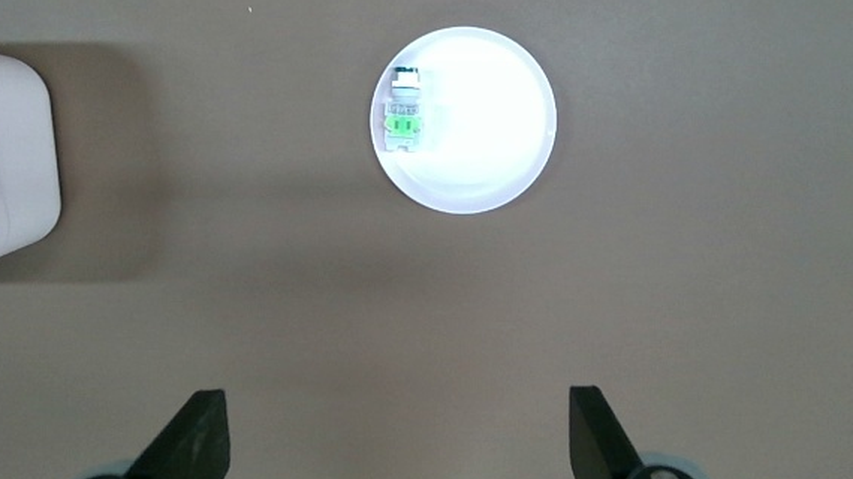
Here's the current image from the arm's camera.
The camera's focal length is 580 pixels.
the white plate near (487,133) span across - 186 millimeters.
depth of the white plate near (487,133) - 587 millimeters.
the table near (400,427) observed depth - 640 millimeters.
